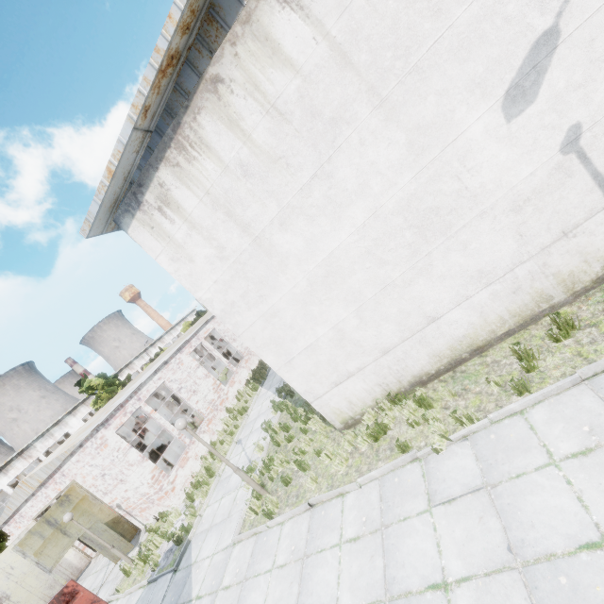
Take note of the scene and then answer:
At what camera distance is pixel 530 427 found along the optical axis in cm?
477

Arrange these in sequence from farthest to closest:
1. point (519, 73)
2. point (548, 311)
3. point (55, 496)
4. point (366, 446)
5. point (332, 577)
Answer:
point (55, 496) → point (366, 446) → point (548, 311) → point (332, 577) → point (519, 73)

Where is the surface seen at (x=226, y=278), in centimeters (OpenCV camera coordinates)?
(-178, -55, 716)

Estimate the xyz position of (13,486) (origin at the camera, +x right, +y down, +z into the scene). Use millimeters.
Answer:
(-42603, 27263, 44625)

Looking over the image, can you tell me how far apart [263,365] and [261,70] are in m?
17.4

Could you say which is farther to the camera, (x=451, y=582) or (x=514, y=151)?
(x=514, y=151)

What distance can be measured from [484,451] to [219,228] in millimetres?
6604

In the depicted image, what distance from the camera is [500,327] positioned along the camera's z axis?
21.1 feet

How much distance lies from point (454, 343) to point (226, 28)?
24.7ft

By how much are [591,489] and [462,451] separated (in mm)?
1786

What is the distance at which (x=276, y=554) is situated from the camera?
6844 millimetres

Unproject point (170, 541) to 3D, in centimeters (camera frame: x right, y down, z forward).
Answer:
(-483, 878, 1108)

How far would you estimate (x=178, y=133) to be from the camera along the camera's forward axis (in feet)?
19.9

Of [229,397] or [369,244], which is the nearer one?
[369,244]

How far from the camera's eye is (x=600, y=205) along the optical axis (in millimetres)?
5270

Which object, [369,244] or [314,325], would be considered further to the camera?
[314,325]

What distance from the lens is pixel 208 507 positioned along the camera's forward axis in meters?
11.2

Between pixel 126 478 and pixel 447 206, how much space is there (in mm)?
15984

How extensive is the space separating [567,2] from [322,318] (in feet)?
21.1

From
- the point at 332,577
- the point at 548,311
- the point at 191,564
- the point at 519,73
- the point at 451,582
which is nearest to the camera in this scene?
the point at 451,582

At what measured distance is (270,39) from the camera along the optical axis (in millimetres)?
5199

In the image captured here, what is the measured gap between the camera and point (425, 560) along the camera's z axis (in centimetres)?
449

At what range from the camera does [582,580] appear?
3.22m
